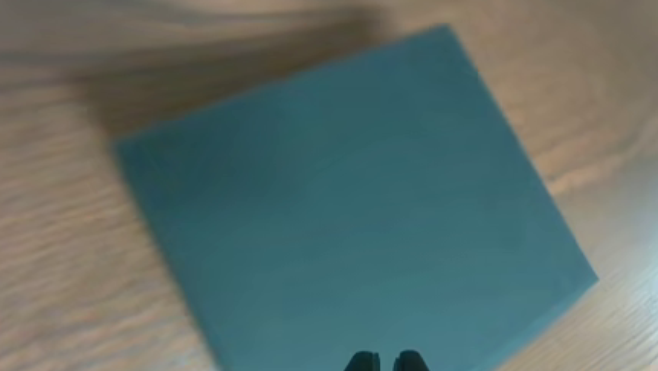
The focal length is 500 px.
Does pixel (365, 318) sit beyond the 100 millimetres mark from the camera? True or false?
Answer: true
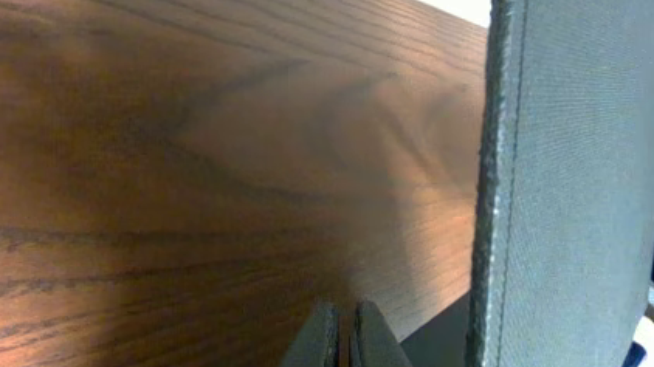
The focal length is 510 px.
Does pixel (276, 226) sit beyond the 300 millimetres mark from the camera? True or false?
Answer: false
